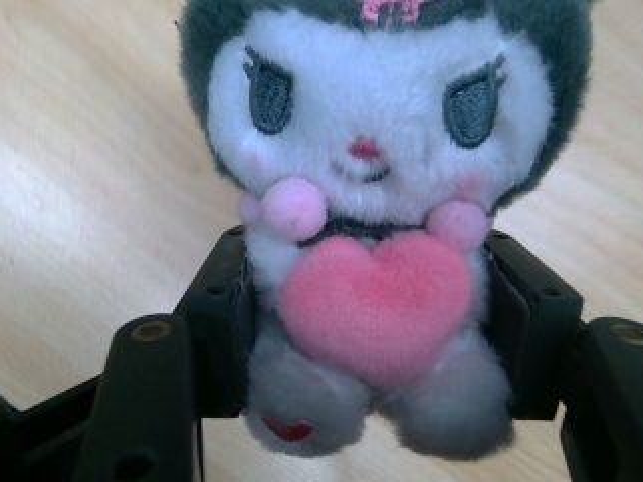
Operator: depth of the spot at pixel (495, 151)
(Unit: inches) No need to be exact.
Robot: Estimated at 3 in.
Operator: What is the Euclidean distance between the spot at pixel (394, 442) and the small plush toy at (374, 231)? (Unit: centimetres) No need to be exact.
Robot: Roughly 18 cm in a straight line.
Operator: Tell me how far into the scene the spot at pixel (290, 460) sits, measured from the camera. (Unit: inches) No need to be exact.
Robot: About 8 in.
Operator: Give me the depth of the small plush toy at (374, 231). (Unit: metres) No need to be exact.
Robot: Estimated at 0.08 m.
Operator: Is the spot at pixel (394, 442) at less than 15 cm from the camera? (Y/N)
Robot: N
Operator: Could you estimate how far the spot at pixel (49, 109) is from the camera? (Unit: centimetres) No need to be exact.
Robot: Depth: 19 cm.
